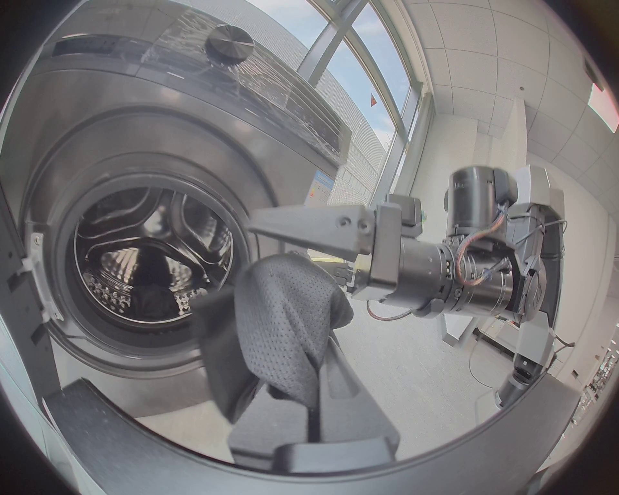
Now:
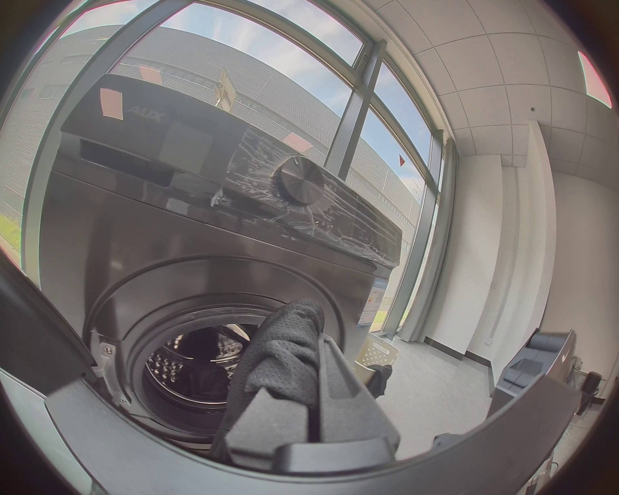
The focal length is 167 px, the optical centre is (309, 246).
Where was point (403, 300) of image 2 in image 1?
hidden
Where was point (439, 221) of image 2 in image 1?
[404, 171]
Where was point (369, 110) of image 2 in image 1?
[343, 42]
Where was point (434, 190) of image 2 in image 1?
[404, 138]
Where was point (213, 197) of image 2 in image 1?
[144, 54]
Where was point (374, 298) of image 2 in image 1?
[317, 194]
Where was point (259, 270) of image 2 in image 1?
[176, 123]
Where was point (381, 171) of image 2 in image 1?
[349, 107]
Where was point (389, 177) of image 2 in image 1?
[357, 115]
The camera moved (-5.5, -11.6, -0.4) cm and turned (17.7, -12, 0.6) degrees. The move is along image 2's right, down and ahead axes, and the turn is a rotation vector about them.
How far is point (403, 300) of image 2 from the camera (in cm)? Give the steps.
Match in image 1: hidden, so can't triangulate
Depth ≈ 177.8 cm
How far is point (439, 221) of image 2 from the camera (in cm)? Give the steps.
Match in image 1: (404, 171)
Lens distortion: too large to triangulate
Depth ≈ 178.5 cm
